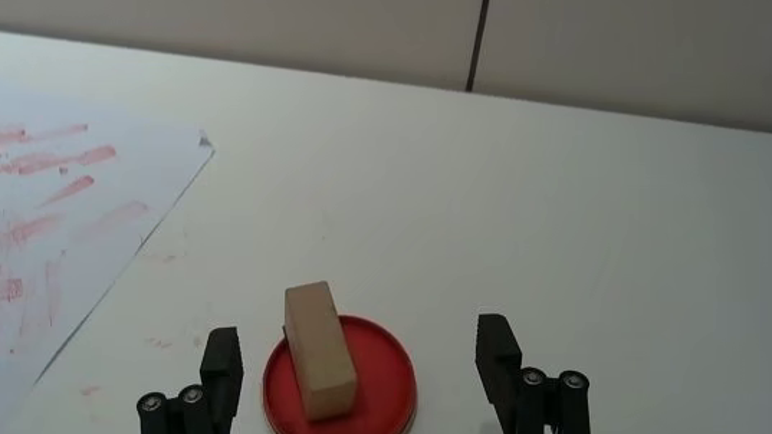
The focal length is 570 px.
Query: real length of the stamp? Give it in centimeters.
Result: roughly 5.2 cm
